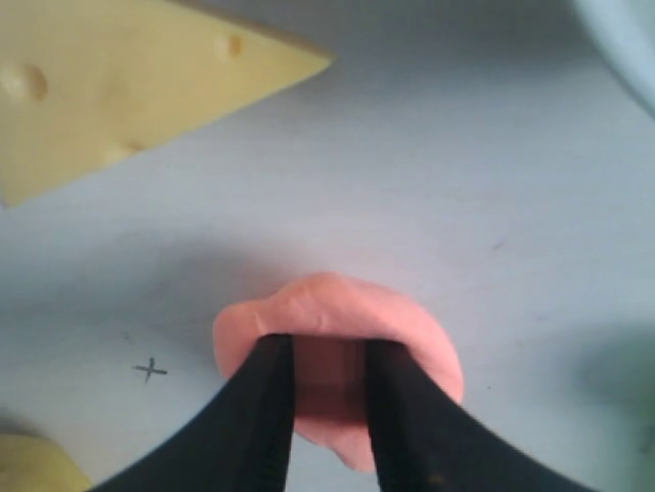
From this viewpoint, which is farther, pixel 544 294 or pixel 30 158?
pixel 544 294

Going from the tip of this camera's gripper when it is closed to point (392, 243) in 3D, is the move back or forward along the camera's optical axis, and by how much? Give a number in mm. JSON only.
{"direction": "forward", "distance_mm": 18}

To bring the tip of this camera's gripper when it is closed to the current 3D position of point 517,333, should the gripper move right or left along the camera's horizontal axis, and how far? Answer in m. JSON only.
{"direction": "right", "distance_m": 0.053}

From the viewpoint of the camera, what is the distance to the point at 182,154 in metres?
0.133

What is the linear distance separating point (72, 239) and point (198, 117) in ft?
0.229

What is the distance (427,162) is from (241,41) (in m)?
0.059

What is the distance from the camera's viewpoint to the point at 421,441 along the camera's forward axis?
7.3cm

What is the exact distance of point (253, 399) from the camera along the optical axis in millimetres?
85

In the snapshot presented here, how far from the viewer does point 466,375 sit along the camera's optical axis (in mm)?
151

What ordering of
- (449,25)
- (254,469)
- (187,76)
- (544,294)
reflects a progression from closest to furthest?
1. (254,469)
2. (187,76)
3. (449,25)
4. (544,294)

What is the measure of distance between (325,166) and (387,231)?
0.024 m

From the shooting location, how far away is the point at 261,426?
0.078 metres

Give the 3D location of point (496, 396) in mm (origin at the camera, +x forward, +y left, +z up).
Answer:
(153, -51, -51)

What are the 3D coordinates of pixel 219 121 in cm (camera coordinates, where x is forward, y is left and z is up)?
(12.9, 2.7, 2.7)

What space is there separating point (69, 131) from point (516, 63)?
0.100 metres

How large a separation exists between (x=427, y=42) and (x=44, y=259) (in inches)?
4.74

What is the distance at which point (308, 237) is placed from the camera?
5.47 inches

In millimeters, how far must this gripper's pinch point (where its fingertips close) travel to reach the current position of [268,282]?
35

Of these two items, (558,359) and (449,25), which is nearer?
(449,25)

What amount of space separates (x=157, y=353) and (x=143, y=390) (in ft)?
0.049

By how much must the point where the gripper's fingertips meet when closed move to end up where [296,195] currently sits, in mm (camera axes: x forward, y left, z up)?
(15, 9, 42)

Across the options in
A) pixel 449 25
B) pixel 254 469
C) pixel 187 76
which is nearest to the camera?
pixel 254 469

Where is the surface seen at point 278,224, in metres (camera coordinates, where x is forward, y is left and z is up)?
(0.138, 0.013, 0.001)

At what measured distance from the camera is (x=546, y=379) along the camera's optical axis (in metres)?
0.150

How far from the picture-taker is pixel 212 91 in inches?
3.77

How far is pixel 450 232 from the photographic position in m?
0.136

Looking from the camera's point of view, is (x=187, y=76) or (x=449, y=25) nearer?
(x=187, y=76)
